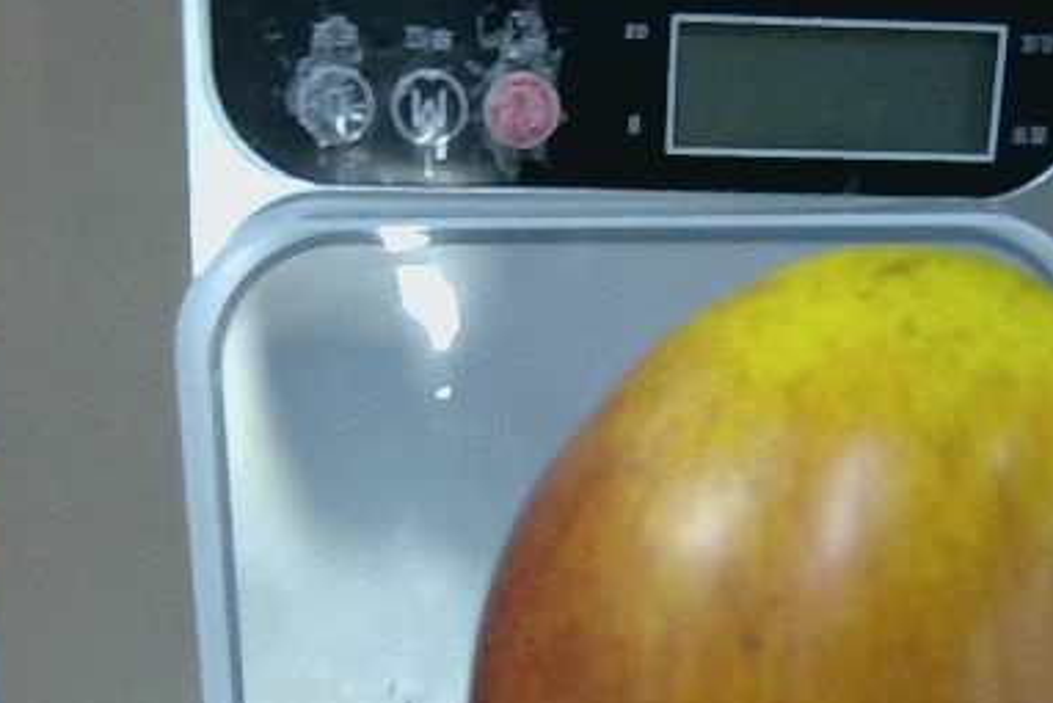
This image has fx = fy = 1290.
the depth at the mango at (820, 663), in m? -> Roughly 0.103m.
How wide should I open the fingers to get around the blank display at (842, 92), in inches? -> Roughly 0.9in.
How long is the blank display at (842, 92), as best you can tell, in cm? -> Roughly 5.9cm.
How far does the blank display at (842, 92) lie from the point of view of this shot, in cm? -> Roughly 22.7cm.
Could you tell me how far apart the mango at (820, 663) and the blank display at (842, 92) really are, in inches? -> Roughly 5.8in.
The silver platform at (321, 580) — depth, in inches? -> Roughly 9.6in.
